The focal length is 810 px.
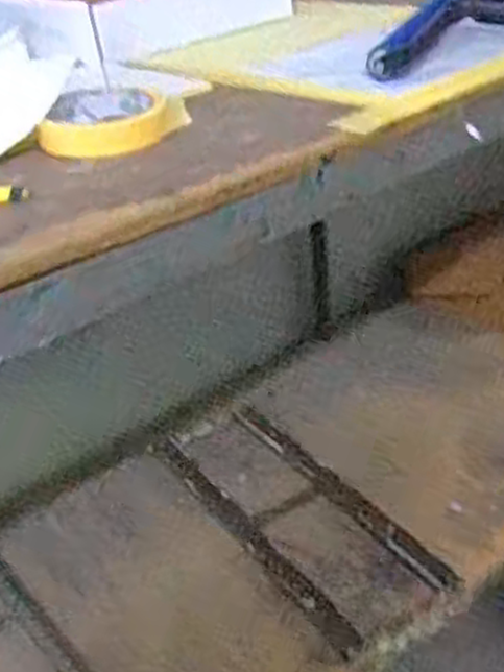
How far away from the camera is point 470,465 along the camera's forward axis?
1.185 meters

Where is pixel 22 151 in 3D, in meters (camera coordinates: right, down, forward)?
(-0.165, -0.130, 0.617)

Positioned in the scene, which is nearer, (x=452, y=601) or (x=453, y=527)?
(x=452, y=601)

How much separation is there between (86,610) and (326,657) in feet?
1.053

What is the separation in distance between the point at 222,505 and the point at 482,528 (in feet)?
1.177

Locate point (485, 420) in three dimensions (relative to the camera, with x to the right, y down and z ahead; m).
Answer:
(0.381, 0.138, 1.301)

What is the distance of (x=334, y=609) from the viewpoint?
3.105 feet

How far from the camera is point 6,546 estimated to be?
113.2cm

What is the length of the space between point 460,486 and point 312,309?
51.1 cm

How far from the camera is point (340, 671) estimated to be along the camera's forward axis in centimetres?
88.3

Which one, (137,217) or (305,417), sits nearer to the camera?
(137,217)

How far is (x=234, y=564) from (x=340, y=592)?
5.66 inches

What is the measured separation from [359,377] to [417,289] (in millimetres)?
251

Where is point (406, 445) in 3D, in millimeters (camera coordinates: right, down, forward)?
(241, 171, 1247)

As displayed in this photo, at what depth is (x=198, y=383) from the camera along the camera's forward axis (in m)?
1.454

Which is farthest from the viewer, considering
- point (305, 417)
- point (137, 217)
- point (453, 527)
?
point (305, 417)

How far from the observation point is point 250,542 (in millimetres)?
1054

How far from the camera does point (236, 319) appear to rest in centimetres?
146.7

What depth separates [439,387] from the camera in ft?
4.551

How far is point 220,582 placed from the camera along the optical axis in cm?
101.3

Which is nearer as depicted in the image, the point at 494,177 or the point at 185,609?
the point at 185,609

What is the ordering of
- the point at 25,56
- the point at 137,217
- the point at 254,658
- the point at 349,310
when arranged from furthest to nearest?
1. the point at 349,310
2. the point at 254,658
3. the point at 25,56
4. the point at 137,217

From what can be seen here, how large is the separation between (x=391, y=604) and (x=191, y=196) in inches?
25.39
